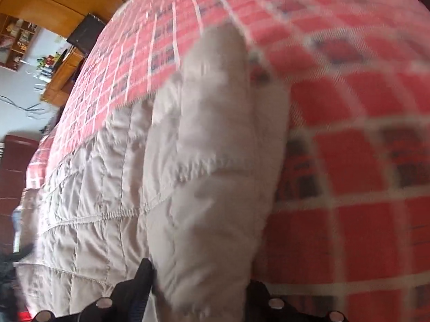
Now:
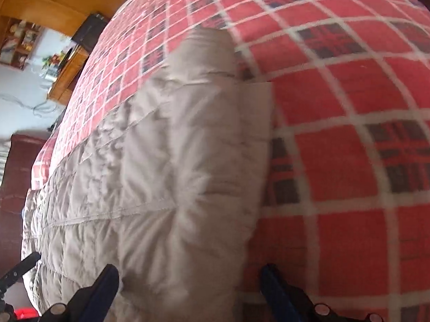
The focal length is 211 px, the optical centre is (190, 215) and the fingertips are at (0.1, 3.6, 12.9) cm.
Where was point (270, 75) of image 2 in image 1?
[285, 79]
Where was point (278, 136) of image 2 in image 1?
[297, 137]
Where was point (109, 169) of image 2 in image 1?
[130, 166]
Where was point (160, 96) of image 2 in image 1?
[179, 92]
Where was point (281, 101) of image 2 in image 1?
[297, 104]
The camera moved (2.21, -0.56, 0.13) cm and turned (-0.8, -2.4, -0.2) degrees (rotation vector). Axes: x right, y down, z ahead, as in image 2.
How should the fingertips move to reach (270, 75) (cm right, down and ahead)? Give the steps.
In image 1: (285, 79)
Lens distortion: too large to triangulate
Depth ~ 11.7 cm
Right of the camera ~ 5.7 cm
Down from the camera ~ -9.9 cm
Offset = (right, down, depth) - fingertips = (5.7, -9.9, 11.7) - (0.1, 3.6, 12.9) = (5.6, -13.5, -1.2) cm
Is that point where the fingertips would close? no
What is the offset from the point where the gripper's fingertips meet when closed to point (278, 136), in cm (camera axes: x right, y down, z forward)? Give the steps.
In image 1: (297, 137)
Lens distortion: too large to triangulate
Depth ~ 11.1 cm
Right of the camera ~ 5.2 cm
Down from the camera ~ -4.7 cm
Offset = (right, down, depth) - fingertips = (5.2, -4.7, 11.1) - (0.1, 3.6, 12.9) = (5.1, -8.3, -1.8) cm
Is that point where the fingertips would close? no
